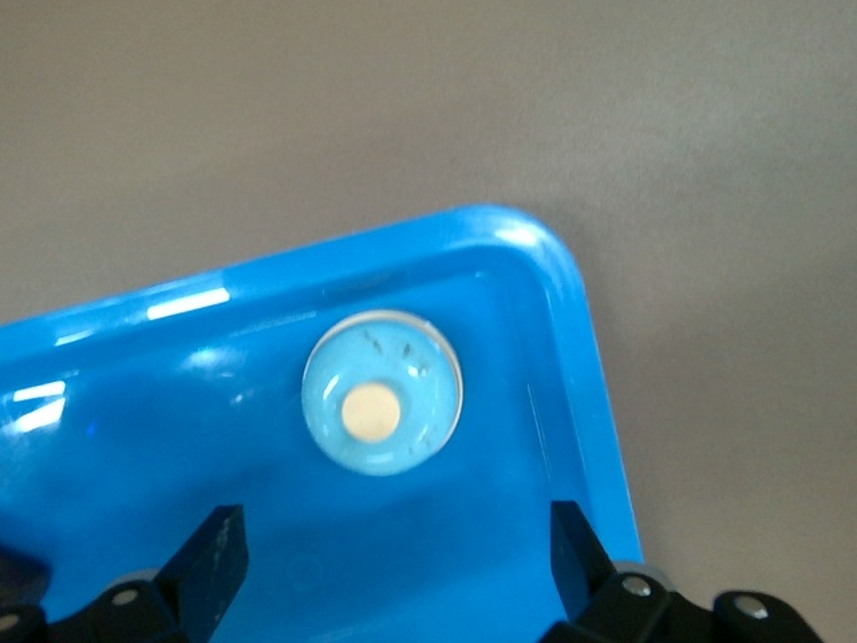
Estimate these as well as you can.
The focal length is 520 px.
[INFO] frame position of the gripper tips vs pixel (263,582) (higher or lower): higher
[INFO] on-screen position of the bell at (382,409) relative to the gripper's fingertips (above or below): above
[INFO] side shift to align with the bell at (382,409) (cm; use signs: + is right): -0.6
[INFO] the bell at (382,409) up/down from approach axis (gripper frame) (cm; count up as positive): 2.9
